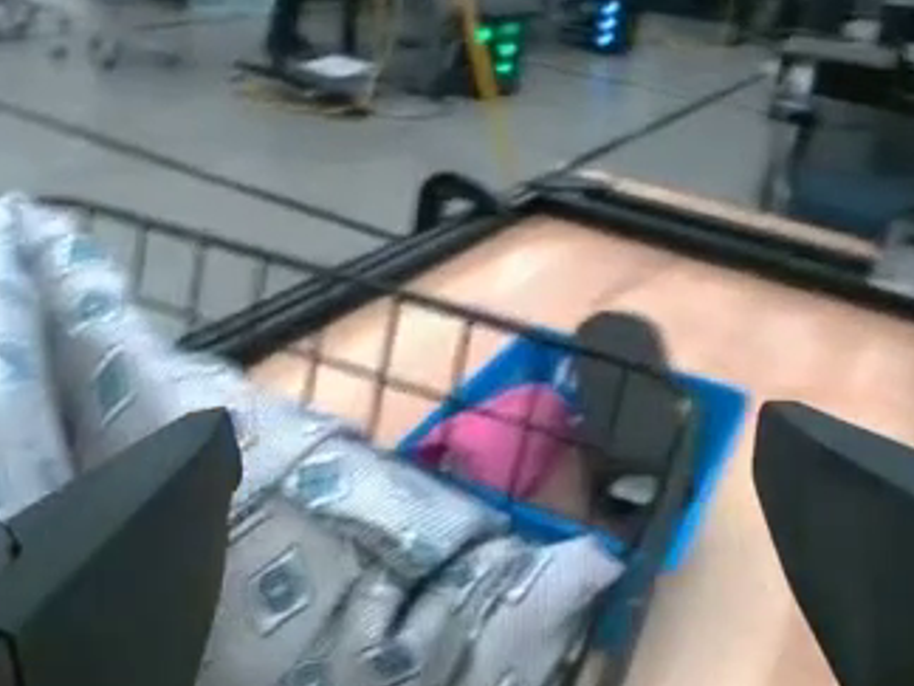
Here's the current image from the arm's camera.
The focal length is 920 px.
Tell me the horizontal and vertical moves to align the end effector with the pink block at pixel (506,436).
Right by 1.0 inches and down by 5.1 inches

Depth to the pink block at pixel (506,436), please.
14.5 inches

